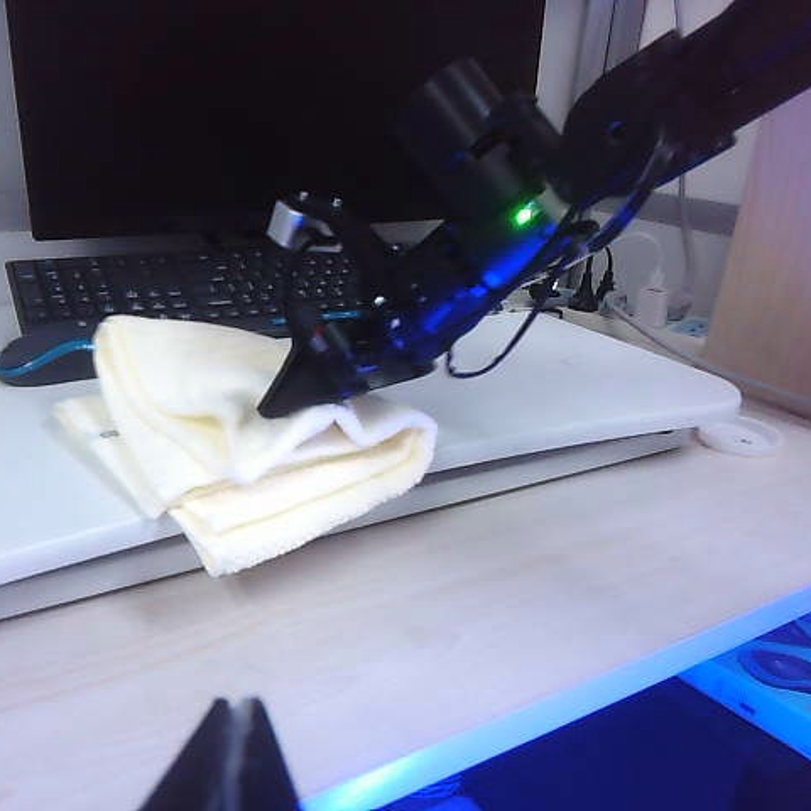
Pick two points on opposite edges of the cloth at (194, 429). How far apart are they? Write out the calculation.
Real span: about 18.1 cm
Edges: (98, 378), (358, 516)
Apparent span = sqrt((358 - 98)^2 + (516 - 378)^2) = 294 px
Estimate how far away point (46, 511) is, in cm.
40.6
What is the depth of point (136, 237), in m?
0.778
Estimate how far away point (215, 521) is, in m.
0.396
